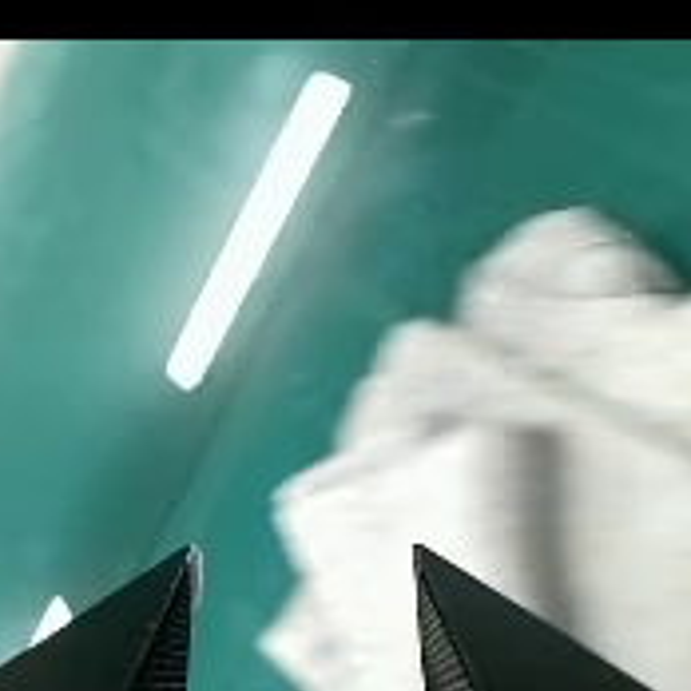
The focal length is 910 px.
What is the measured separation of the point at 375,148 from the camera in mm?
357

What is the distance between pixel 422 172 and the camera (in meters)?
0.34

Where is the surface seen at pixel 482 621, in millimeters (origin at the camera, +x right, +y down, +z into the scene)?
(23, 47, 153)

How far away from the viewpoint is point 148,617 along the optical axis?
0.15 meters

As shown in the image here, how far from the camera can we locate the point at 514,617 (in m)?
0.15

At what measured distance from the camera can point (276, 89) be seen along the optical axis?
15.57 inches

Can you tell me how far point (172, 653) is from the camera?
0.17 meters

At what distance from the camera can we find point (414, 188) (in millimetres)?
342

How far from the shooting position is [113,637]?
0.14 metres

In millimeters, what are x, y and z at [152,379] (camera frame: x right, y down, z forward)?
(-91, 16, 425)

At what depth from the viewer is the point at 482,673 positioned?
142 mm

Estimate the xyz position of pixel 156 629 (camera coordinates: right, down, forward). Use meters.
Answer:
(-0.033, 0.050, 0.155)
